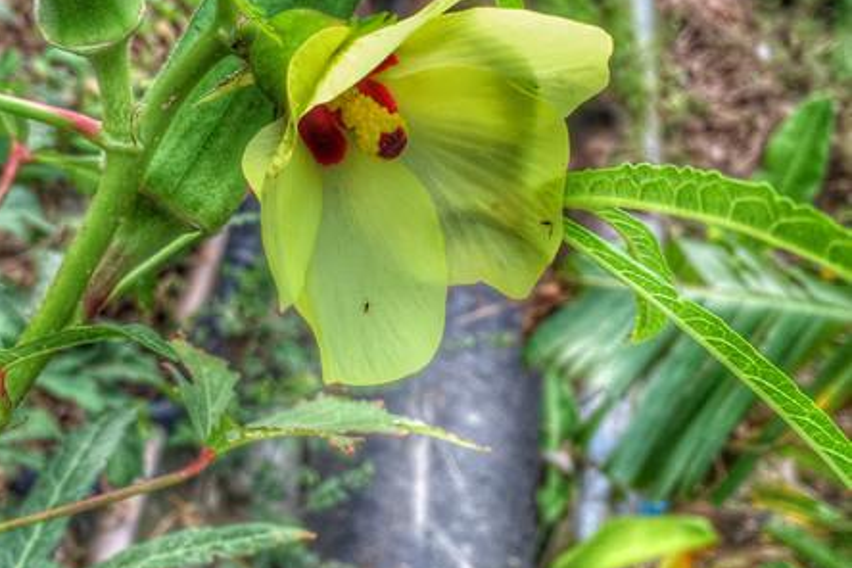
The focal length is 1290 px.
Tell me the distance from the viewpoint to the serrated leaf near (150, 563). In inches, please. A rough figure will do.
around 12 inches

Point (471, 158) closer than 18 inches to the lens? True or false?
true

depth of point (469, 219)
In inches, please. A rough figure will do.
around 9 inches

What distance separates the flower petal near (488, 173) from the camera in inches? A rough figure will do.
around 9 inches

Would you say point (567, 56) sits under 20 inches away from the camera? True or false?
true

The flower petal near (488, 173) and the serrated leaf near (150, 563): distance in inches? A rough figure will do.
around 5 inches

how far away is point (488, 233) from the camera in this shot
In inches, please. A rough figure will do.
around 9 inches

